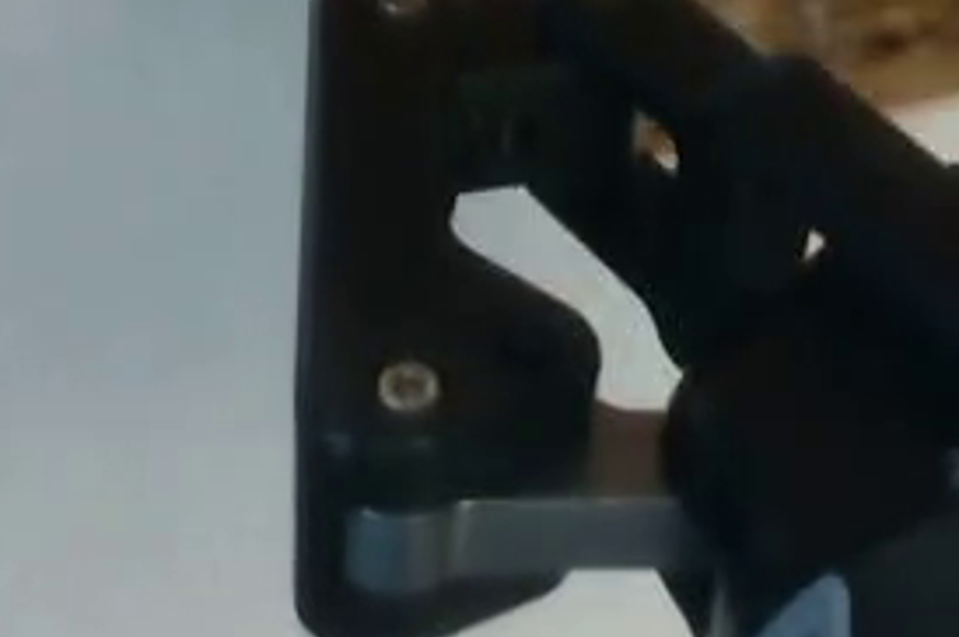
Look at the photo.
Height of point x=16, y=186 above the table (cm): 0.0
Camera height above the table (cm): 27.9
